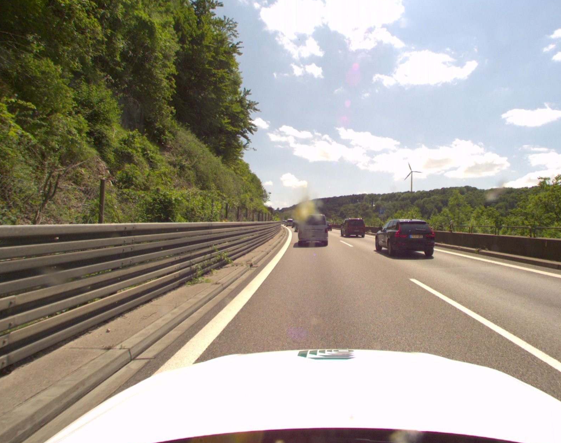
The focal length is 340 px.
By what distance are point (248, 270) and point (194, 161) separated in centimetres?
1439

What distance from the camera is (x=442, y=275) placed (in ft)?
30.3

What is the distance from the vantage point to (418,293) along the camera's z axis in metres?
6.80

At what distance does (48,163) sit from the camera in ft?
37.1

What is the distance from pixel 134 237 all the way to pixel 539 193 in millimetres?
30888

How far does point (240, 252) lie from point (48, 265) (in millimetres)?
9728

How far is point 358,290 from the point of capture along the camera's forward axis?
7.34 meters

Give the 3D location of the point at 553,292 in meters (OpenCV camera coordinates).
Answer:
(5.76, 1.48, 6.62)

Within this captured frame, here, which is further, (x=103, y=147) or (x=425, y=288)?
(x=103, y=147)

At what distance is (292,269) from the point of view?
1095 cm

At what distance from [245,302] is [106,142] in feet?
38.0

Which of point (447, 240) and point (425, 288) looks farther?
point (447, 240)

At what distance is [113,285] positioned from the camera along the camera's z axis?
519cm

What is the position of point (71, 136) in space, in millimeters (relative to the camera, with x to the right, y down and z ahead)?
(-7055, -2886, 12708)

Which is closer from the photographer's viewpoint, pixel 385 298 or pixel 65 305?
pixel 65 305

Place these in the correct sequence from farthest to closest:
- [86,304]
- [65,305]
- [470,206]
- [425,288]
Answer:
1. [470,206]
2. [425,288]
3. [86,304]
4. [65,305]

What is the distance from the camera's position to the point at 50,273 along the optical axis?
12.9 feet

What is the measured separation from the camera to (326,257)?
14.6m

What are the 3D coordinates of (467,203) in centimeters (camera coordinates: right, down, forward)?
(1626, -157, 2808)

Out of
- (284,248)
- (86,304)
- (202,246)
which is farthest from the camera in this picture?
(284,248)

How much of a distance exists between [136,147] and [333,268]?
11.6 metres

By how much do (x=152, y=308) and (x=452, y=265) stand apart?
368 inches

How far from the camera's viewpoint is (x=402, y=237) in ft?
43.3
